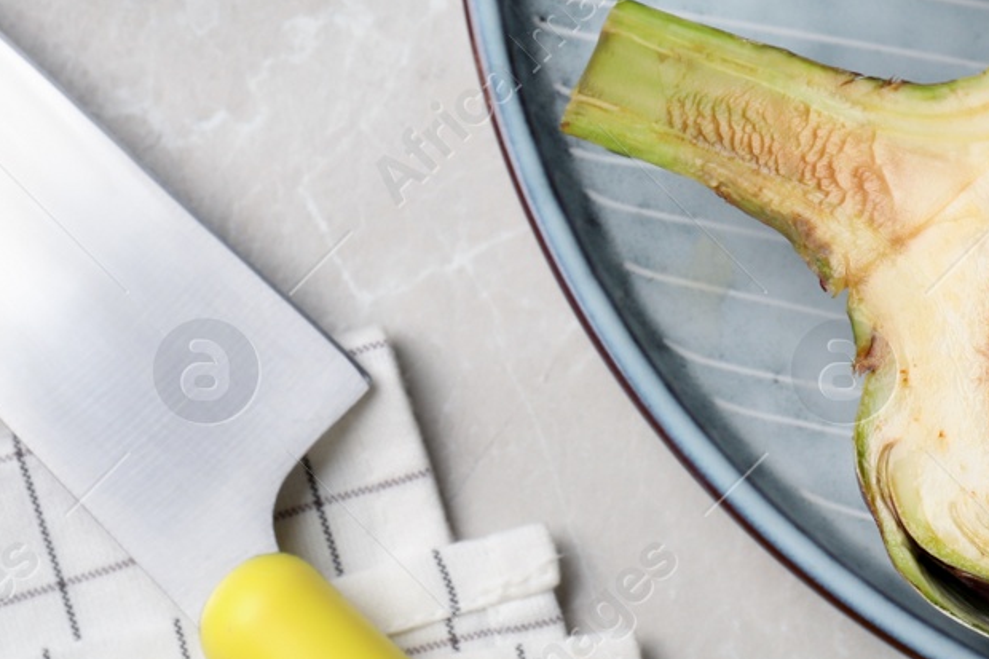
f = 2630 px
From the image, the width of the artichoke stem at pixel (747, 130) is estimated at two centimetres.
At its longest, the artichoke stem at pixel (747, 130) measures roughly four centimetres.
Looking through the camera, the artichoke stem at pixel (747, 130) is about thirty-five centimetres away.
